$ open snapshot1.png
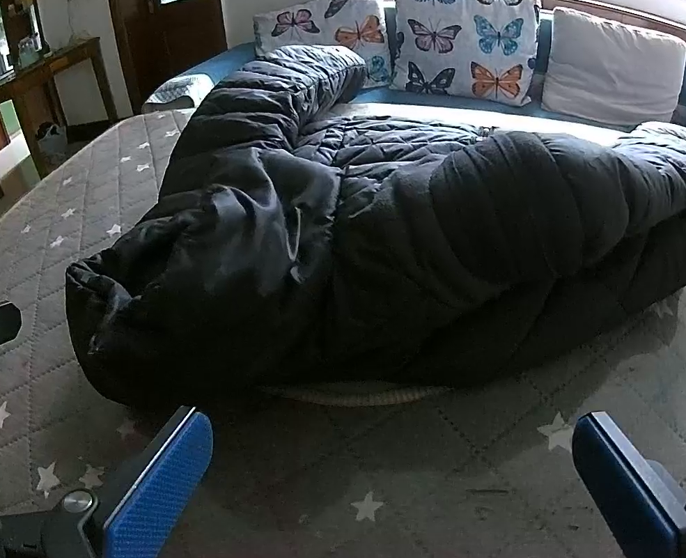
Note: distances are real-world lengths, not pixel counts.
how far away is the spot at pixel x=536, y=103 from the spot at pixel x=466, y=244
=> The distance is about 169.9 cm.
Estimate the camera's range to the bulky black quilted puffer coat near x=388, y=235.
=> It's 21.4 cm away.
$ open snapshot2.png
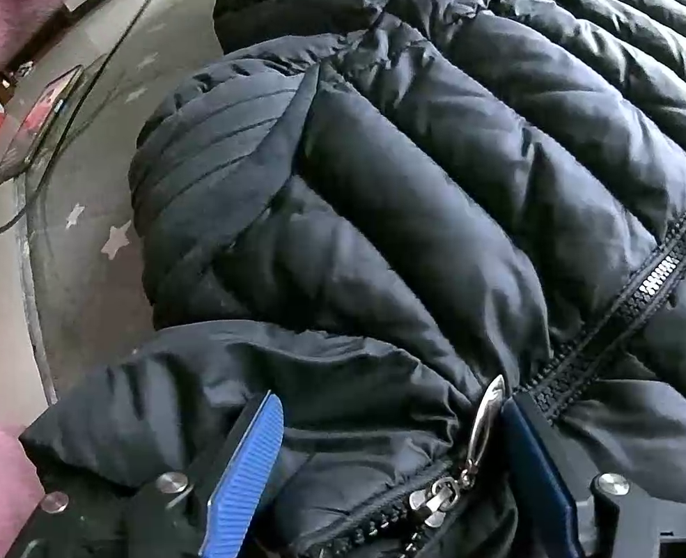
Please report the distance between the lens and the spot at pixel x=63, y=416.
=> I'd say 10.9 cm.
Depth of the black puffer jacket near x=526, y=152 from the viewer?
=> Looks like 13.7 cm.
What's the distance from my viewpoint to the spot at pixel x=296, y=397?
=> Close to 11.6 cm.
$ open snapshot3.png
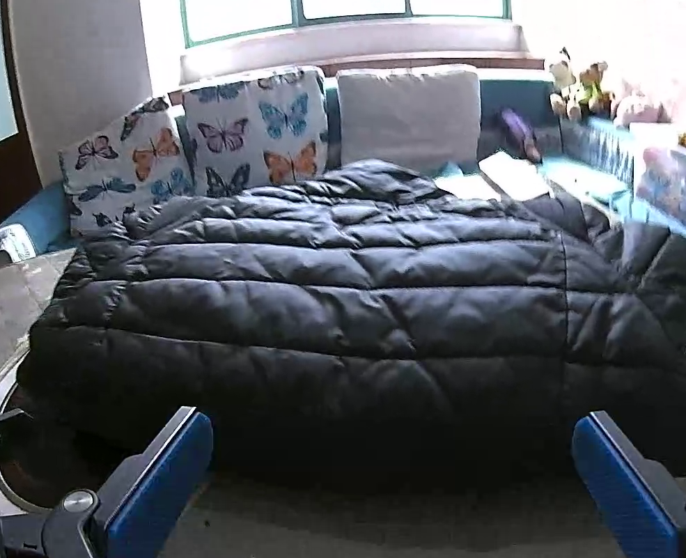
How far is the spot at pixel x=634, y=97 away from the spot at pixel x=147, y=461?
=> Best guess: 212.5 cm.
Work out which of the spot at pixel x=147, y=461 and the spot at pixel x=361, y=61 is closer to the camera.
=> The spot at pixel x=147, y=461 is closest.
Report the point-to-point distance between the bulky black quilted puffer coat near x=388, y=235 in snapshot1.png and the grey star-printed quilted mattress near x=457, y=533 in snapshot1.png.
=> It comes to 15.3 cm.
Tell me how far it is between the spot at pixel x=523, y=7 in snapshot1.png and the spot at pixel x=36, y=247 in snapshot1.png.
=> About 182.2 cm apart.
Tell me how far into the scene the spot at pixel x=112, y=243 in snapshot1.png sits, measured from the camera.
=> It's 44.6 cm away.
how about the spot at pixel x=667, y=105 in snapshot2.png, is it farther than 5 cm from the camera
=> yes
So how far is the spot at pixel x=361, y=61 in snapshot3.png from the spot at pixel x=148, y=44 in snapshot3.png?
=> About 113.8 cm, straight-line.
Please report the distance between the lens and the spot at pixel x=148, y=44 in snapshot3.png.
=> Its depth is about 178.7 cm.
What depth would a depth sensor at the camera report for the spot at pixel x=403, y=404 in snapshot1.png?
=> Close to 23.7 cm.
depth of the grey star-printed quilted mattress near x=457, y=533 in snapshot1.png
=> Maybe 17.5 cm.
